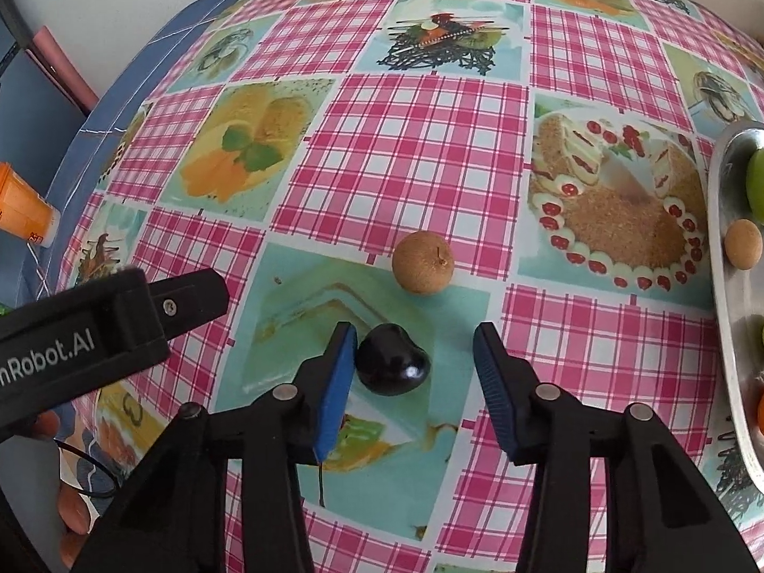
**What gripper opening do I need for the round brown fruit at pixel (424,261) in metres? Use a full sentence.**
For the round brown fruit at pixel (424,261), the width is 0.024 meters.

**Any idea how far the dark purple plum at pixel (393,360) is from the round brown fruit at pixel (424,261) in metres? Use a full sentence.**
The dark purple plum at pixel (393,360) and the round brown fruit at pixel (424,261) are 0.038 meters apart.

